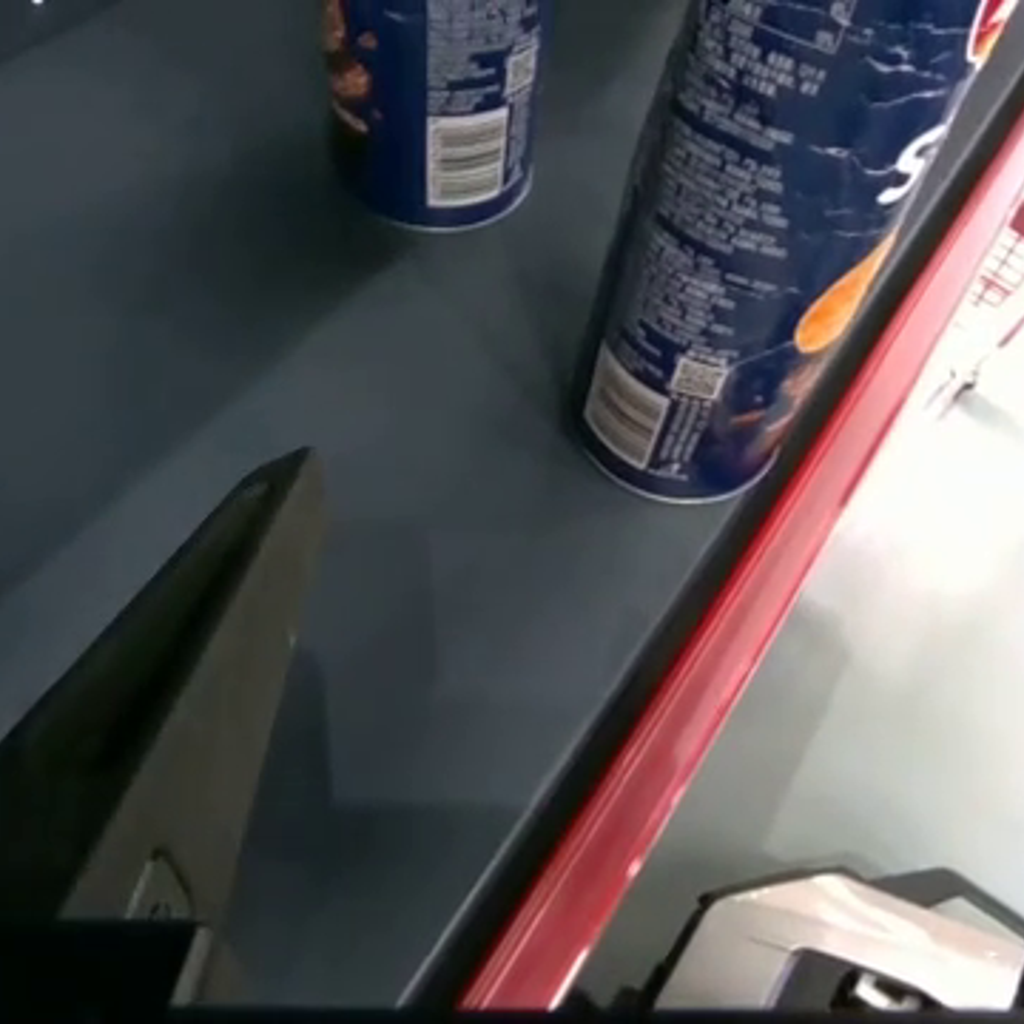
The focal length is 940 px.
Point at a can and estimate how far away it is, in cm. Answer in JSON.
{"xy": [809, 83], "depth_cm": 16.3}
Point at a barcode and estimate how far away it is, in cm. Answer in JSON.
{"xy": [467, 140], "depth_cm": 27.7}
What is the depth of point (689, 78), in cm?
17.8
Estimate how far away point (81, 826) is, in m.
0.071
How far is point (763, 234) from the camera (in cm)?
18.8
